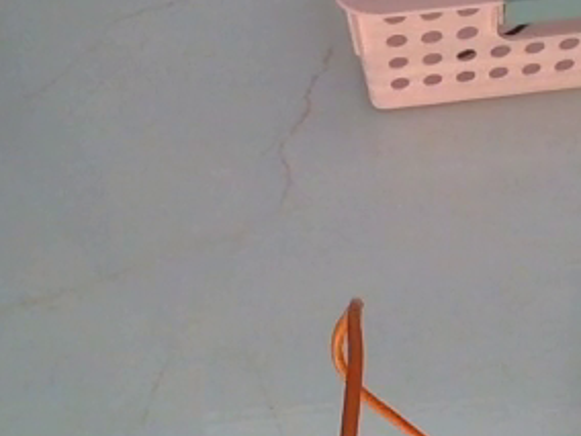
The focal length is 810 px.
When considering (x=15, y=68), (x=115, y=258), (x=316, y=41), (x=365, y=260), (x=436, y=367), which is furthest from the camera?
(x=15, y=68)

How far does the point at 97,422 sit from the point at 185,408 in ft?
0.12

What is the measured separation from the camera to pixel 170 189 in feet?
1.26

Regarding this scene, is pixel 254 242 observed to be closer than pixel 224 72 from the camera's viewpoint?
Yes

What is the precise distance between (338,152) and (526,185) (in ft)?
0.29

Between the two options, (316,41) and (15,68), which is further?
(15,68)

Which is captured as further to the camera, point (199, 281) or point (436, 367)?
point (199, 281)

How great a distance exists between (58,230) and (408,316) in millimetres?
169

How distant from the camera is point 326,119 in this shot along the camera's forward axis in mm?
386

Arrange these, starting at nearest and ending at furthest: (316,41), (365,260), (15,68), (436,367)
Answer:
(436,367), (365,260), (316,41), (15,68)

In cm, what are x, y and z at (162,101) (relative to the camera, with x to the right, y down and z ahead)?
(-6.4, -5.9, 40.9)

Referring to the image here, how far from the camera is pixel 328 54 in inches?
15.94

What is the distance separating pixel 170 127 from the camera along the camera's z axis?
401 millimetres

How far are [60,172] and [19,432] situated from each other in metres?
0.13

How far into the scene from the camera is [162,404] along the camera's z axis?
334mm

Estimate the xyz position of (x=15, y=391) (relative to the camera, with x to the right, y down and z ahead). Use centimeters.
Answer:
(-11.6, 7.3, 34.8)

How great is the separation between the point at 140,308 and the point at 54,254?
5.3 cm

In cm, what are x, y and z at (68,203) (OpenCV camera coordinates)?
(-10.5, -0.7, 39.0)

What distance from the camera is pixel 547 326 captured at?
319mm

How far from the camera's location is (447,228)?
1.139 ft

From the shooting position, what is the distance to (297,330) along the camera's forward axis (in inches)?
13.29

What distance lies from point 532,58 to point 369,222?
0.10 metres

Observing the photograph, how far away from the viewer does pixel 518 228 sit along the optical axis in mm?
341
